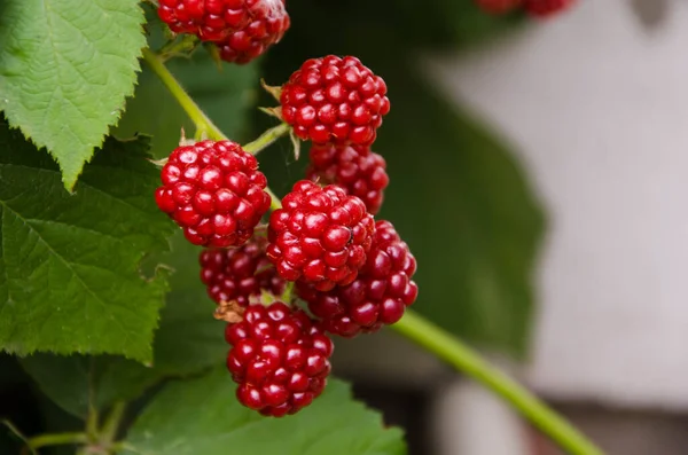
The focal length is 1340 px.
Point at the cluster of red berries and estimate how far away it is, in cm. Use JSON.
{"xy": [296, 237], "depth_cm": 22.3}
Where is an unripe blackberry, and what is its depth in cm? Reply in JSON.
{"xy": [369, 289], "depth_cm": 23.6}
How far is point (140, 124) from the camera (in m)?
0.305
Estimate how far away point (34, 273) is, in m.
0.251
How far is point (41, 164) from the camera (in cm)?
24.9
